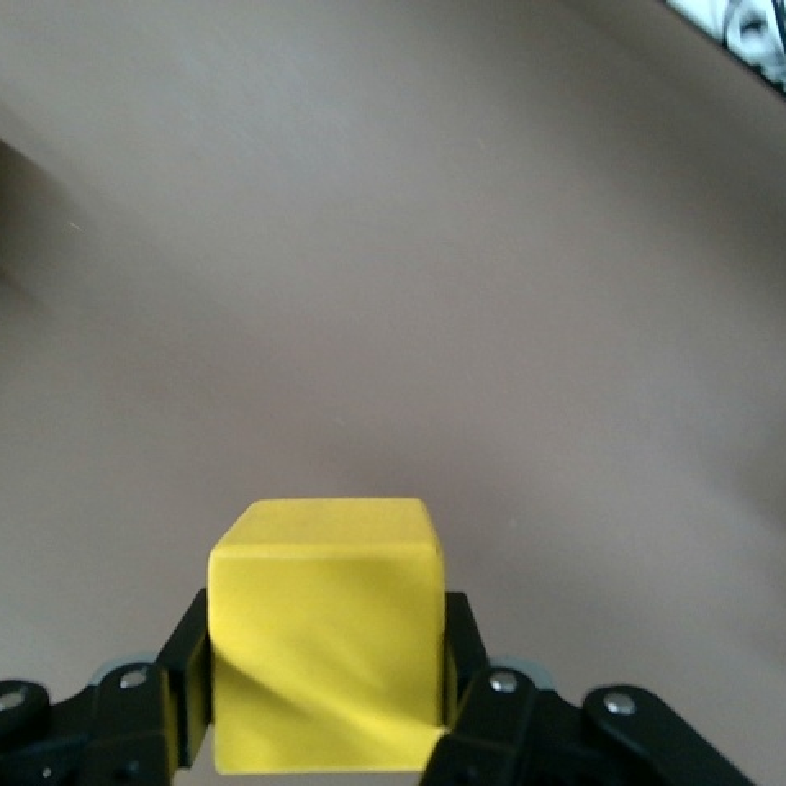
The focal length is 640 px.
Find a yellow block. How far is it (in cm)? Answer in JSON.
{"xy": [326, 588], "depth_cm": 13.1}
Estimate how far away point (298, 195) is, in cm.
51.8
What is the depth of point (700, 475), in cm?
53.4
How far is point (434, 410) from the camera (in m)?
0.538
